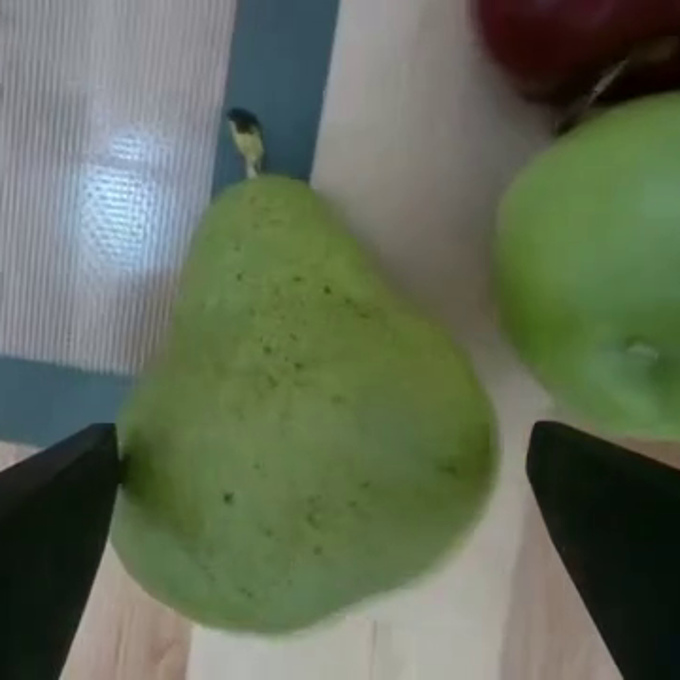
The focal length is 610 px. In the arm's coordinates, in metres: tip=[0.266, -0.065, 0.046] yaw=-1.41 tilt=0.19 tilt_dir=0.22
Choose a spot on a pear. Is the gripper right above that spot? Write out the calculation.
Pear: at (301, 425)
Spot straight below the gripper: (324, 452)
Error right in the image: about -0.004 m
Error up in the image: about 0.010 m
Image right, in the arm's axes = (cos(yaw), sin(yaw)) = (cos(-1.41), sin(-1.41)) = (0.160, -0.987)
Image up, in the arm's axes = (-sin(yaw), cos(yaw)) = (0.987, 0.160)
Move = error right * image right + error up * image up = -0.004 * (0.160, -0.987) + 0.010 * (0.987, 0.160) = (0.009, 0.006) m
New position = tip + move = (0.266, -0.065) + (0.009, 0.006) = (0.275, -0.059) m
Distance to move = sqrt(0.009^2 + 0.006^2) = 0.011 m
Lined up (within 0.02 m)? 0.011 < 0.02, so yes
